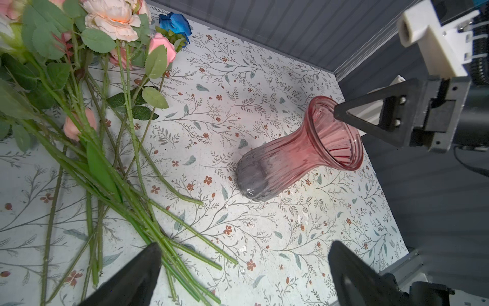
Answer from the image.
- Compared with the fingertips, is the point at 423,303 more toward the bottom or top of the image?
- bottom
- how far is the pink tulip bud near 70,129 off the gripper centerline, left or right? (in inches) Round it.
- 9 in to the left
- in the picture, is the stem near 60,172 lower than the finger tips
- no
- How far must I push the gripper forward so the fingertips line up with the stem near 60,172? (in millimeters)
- about 143 mm
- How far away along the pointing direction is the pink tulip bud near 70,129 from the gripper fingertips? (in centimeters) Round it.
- about 16 cm
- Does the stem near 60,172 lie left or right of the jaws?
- left
